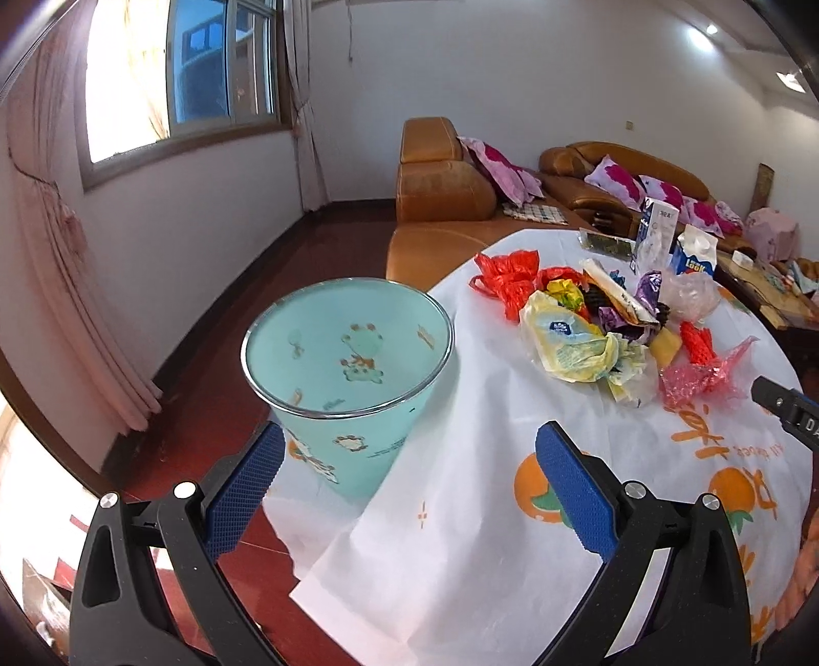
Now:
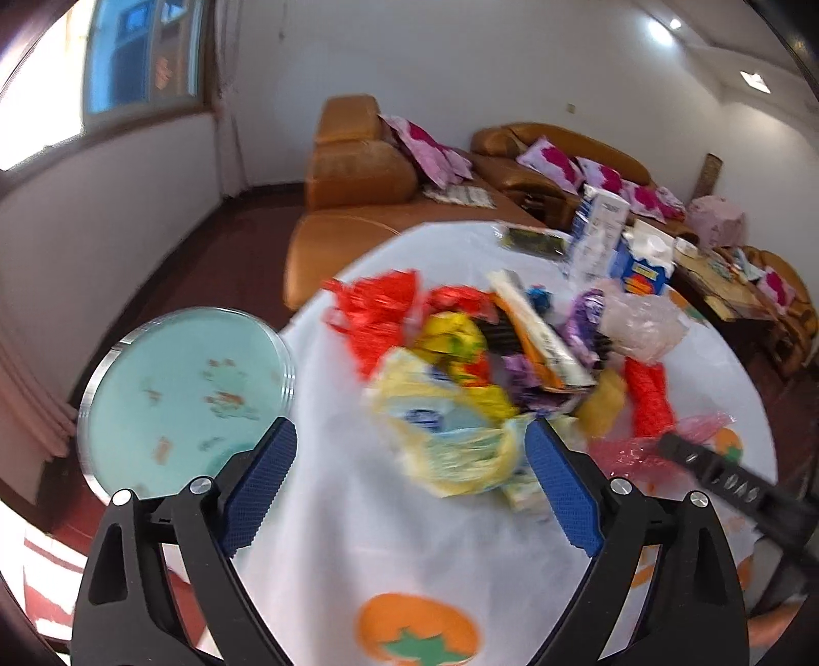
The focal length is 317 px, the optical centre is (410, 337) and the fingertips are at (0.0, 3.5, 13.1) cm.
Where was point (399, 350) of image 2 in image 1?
[538, 291]
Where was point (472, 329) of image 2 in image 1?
[576, 289]
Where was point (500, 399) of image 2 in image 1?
[599, 331]
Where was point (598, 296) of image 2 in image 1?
[657, 274]
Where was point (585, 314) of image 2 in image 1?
[649, 285]
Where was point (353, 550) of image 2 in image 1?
[515, 420]
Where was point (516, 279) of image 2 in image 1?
[600, 265]
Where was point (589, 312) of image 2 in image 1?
[651, 284]
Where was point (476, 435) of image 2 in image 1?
[591, 338]
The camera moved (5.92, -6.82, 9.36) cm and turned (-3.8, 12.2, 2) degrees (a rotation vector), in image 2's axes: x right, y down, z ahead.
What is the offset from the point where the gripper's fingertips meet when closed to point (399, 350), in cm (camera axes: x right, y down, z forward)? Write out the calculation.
Match in image 1: (538, 291)
Lens distortion: small
Corrected for the turn = (538, 291) rotated by (3.8, -12.2, -2) degrees = (464, 269)
Parallax in y = 269 - 350 = -81 px
Pixels from centre = 269 - 337 = -68 px
Depth = (focal length × move down - pixels from centre × move ahead) / parallax = (317 × (-6.82) - (-68) × 9.36) / (-81) = (-2161.94 - (-636.48)) / (-81) = -1525.46 / (-81) = 18.8 cm
Right of the camera = (x - centre x) × depth / focal length = (399 - 410) × 18.8 / 317 = -0.7 cm
Down from the camera = (y - centre y) × depth / focal length = (350 - 337) × 18.8 / 317 = 0.8 cm
From the fingertips = (right, down, depth) - fingertips = (-0.7, 0.8, 18.8) - (0.0, 3.5, 13.1) = (-0.7, -2.7, 5.7) cm
If I closed now, would that point be between the fingertips? no
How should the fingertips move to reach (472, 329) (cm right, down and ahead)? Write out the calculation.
Match in image 1: (576, 289)
Lens distortion: too large to triangulate
Estimated depth ≈ 22.4 cm
Right of the camera = (x - centre x) × depth / focal length = (472 - 410) × 22.4 / 317 = 4.4 cm
Down from the camera = (y - centre y) × depth / focal length = (329 - 337) × 22.4 / 317 = -0.6 cm
From the fingertips = (right, down, depth) - fingertips = (4.4, -0.6, 22.4) - (0.0, 3.5, 13.1) = (4.4, -4.1, 9.3) cm
If I closed now, would that point be between the fingertips? no
